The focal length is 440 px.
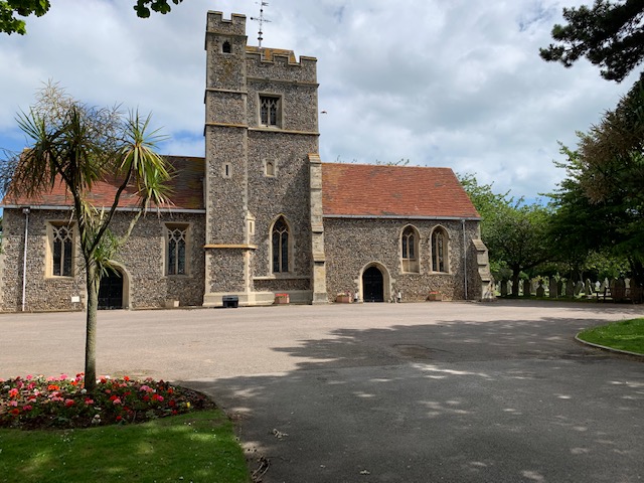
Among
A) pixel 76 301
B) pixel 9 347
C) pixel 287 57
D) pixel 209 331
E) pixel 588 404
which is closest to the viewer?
pixel 588 404

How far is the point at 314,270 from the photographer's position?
24.5 m

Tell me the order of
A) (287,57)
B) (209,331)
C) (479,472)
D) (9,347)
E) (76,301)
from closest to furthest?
(479,472) → (9,347) → (209,331) → (76,301) → (287,57)

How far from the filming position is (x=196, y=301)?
23.4 meters

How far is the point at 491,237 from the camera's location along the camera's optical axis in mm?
32906

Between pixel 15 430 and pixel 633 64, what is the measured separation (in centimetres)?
1373

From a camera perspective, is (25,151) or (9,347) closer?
(25,151)

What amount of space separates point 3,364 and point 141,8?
24.0 ft

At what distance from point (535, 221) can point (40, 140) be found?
33.1 m

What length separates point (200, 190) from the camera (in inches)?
996

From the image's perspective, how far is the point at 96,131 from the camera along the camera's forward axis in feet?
18.7

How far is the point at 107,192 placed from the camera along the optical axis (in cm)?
2317

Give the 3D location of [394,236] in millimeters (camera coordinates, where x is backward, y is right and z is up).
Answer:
(-27078, 4511, 280)

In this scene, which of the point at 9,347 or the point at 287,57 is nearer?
the point at 9,347

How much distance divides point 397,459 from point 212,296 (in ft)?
66.0

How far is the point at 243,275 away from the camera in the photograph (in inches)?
931

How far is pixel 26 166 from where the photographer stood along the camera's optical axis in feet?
18.4

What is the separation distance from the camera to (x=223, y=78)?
25047 mm

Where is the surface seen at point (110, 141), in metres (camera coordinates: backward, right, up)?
(-5.85, -2.83, 1.34)

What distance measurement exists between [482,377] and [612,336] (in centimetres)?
593

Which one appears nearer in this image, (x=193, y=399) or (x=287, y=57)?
(x=193, y=399)

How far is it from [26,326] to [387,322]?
481 inches

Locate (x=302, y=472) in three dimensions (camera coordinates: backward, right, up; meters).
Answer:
(-3.68, -0.16, -1.94)
